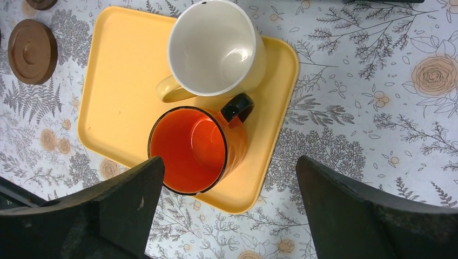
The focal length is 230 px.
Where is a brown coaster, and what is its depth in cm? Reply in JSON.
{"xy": [32, 45], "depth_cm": 40.1}
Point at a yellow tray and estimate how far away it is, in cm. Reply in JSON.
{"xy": [123, 108], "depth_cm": 35.3}
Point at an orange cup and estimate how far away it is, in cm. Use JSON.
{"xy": [197, 136], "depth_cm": 30.8}
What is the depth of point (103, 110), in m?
0.366
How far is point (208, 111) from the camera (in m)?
0.223
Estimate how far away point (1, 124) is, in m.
0.455
